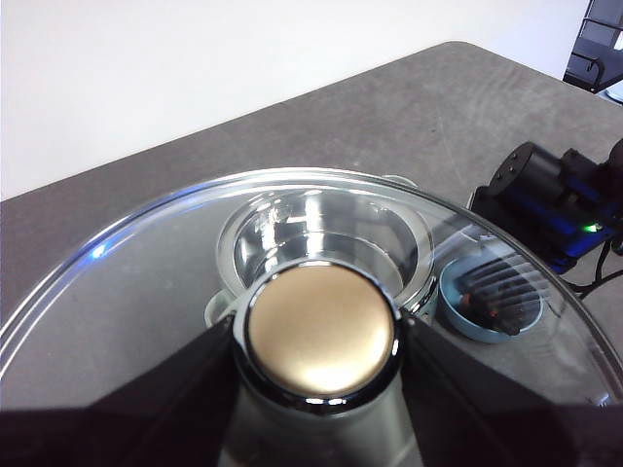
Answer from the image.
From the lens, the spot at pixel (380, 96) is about 977mm away.
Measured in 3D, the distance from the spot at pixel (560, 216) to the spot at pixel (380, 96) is 659mm.
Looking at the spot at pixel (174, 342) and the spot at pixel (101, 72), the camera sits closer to the spot at pixel (174, 342).
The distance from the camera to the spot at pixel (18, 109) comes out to 708mm.
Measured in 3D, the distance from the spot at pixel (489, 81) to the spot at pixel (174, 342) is 996mm.
